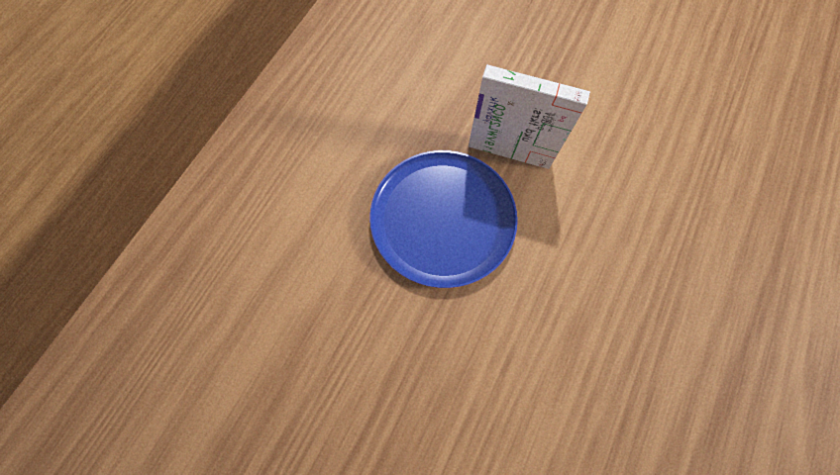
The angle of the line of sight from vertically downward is 19°.
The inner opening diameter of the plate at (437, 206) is 0.159m.
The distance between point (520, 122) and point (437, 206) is 0.127m.
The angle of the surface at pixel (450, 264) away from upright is 90°.
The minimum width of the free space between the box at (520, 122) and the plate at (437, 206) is 0.017m.
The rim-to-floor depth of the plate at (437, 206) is 0.009m.
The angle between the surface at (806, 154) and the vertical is 90°.
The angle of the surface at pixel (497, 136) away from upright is 0°.
